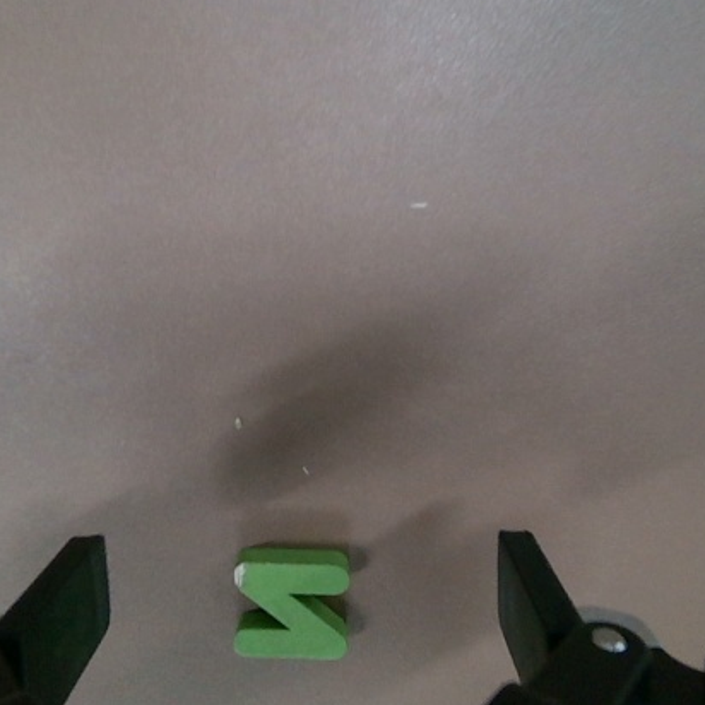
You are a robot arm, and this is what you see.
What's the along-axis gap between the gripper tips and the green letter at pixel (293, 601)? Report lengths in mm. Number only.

13

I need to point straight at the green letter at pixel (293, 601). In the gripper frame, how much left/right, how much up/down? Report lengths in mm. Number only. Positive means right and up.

(-3, -23)

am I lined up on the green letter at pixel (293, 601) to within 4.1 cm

Yes.

